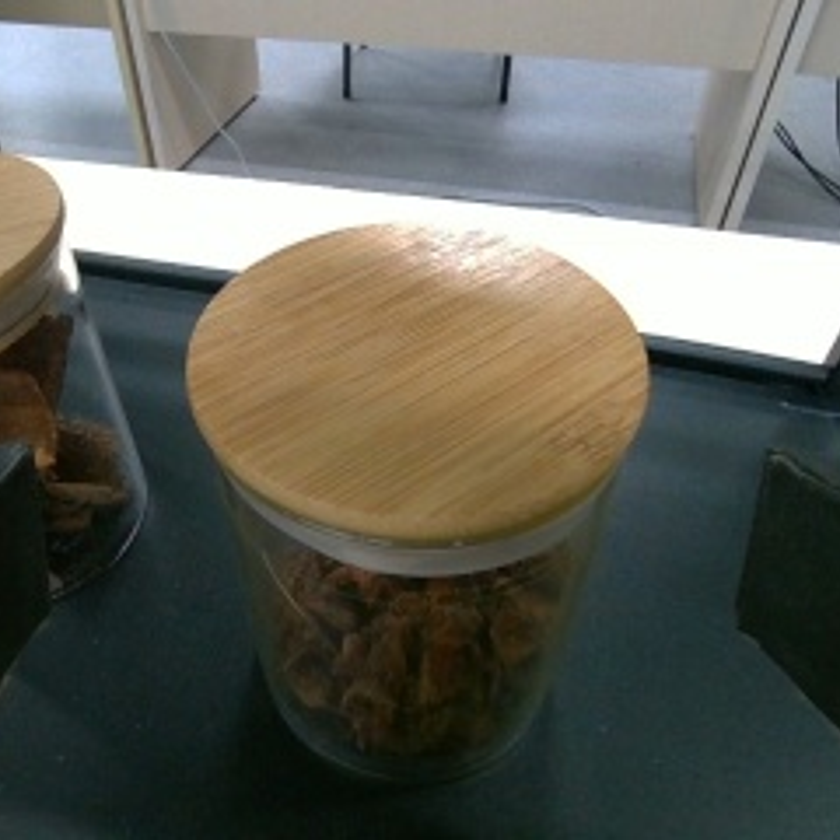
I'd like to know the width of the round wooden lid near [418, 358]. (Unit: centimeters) Best guess: 6.5 centimeters.
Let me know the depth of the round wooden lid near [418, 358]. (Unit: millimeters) It's about 113 millimeters away.
